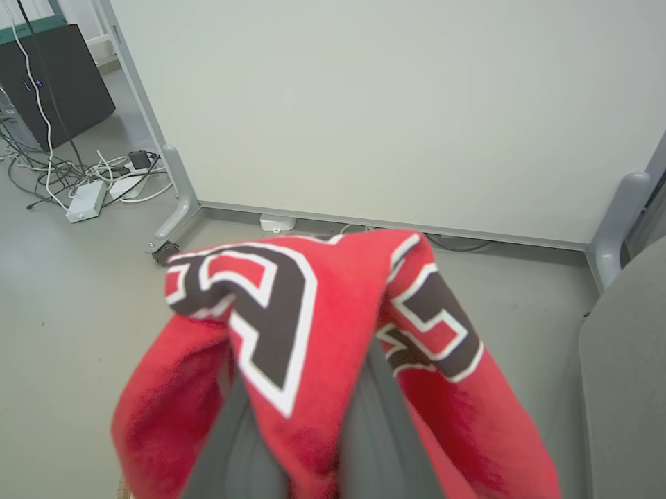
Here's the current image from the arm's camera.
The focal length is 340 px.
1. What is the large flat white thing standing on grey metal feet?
It looks like a mobile whiteboard or partition panel.
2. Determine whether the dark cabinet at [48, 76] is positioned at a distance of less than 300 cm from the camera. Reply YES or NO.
YES.
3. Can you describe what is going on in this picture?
A gripper holds up a piece of red fabric with black and white markings above a grey floor, with a white board on a stand and a tangle of cables behind it.
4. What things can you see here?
I can see red patterned fabric, a gripper, a white board on a stand, a dark cabinet, cables and power strips.
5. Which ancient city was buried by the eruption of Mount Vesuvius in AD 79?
Pompeii was buried by that eruption, along with nearby towns such as Herculaneum.
